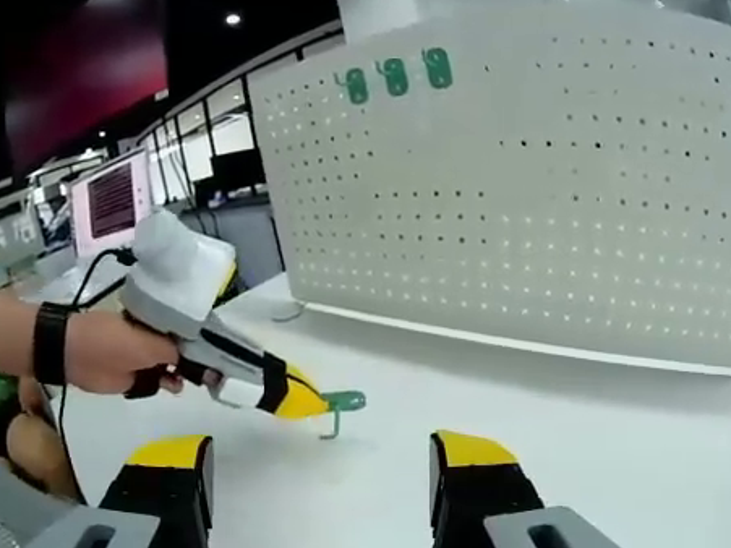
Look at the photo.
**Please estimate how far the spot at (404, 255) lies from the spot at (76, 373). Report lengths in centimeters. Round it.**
37 centimeters.

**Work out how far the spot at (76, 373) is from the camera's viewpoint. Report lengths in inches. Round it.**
7 inches.

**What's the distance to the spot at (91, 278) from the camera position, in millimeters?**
547 millimeters.

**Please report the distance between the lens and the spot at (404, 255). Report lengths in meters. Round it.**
0.42 meters.

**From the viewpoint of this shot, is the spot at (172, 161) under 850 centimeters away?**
Yes.

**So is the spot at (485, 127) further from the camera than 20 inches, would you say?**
No.

